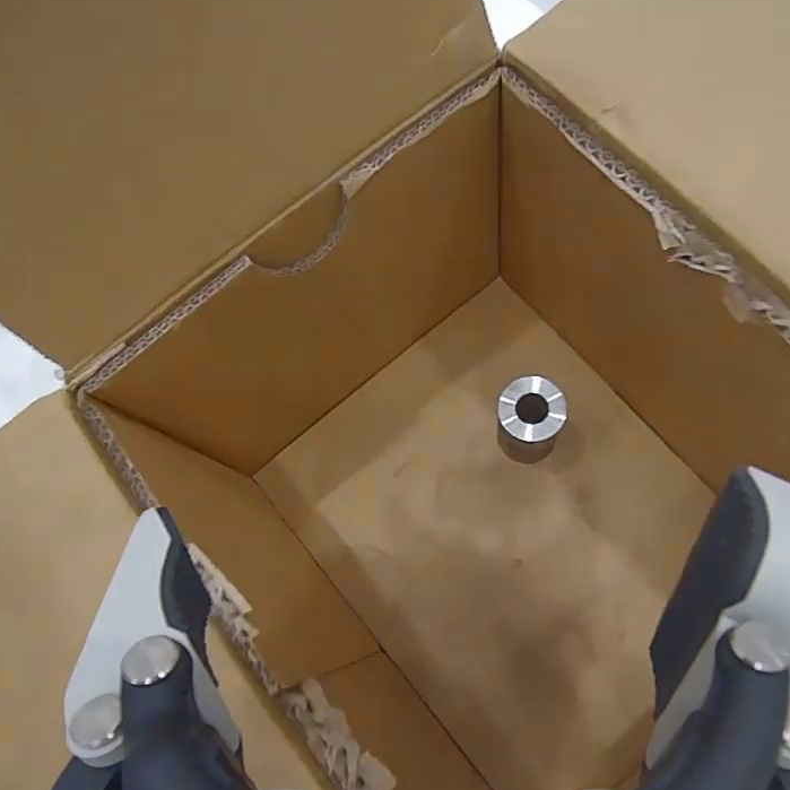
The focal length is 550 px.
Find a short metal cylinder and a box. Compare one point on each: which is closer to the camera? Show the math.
Short metal cylinder: at (531, 405), depth ≈ 31.3 cm
Box: at (215, 128), depth ≈ 18.8 cm
Compare the depths: 18.8 < 31.3
Closer to the camera: box
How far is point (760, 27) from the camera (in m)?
0.21
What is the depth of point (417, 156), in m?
0.24
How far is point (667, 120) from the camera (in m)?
0.21
